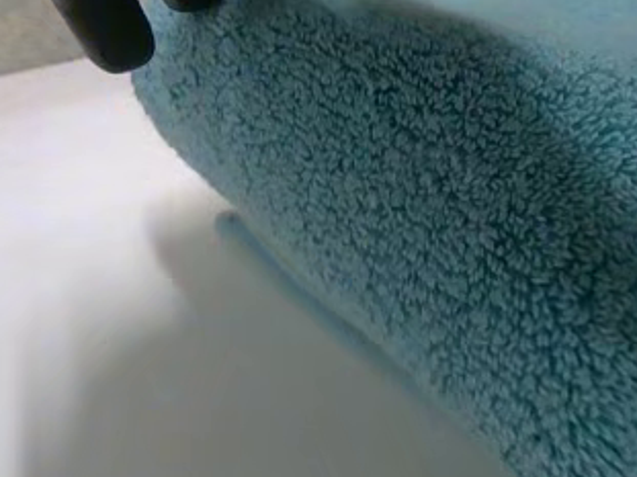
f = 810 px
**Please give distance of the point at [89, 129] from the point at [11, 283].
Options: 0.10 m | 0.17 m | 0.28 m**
0.17 m

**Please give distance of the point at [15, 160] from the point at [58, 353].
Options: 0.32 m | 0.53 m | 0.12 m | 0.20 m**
0.20 m

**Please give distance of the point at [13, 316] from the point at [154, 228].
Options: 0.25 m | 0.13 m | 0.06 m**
0.06 m

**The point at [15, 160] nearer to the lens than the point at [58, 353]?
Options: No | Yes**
No

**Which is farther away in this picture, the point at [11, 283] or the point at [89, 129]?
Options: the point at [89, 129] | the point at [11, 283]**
the point at [89, 129]

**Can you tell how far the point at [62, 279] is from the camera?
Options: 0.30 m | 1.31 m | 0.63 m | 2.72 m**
0.30 m

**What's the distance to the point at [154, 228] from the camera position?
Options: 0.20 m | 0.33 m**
0.33 m

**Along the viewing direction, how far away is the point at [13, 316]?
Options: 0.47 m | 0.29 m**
0.29 m

